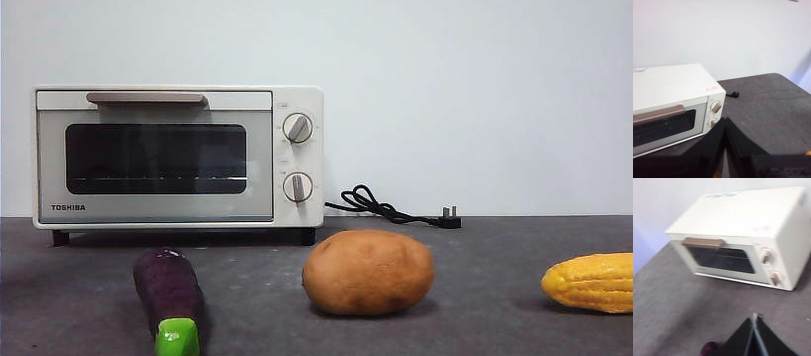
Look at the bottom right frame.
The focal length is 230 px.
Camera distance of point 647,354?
approx. 66.3 cm
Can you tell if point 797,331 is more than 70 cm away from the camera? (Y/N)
N
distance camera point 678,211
approx. 121.5 cm
